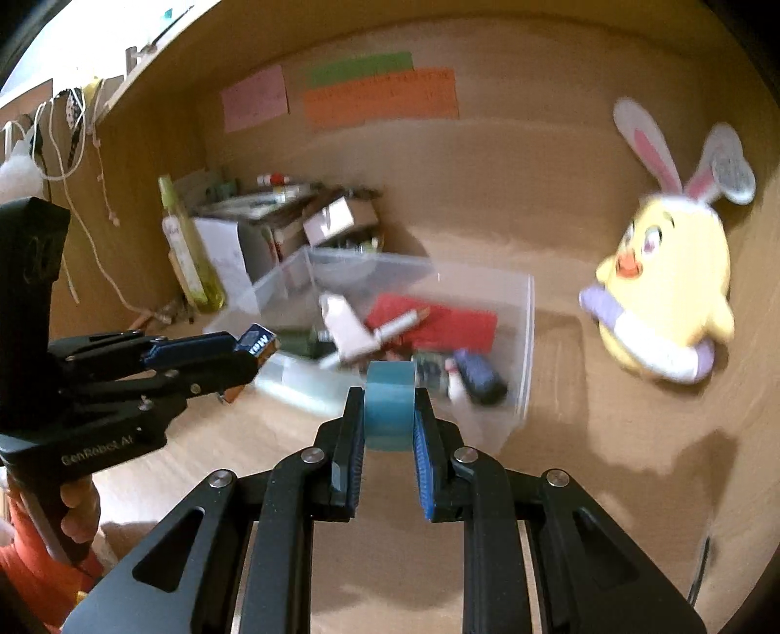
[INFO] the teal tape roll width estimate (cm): 1.8
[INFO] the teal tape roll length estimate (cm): 3.6
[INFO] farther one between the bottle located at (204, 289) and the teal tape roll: bottle
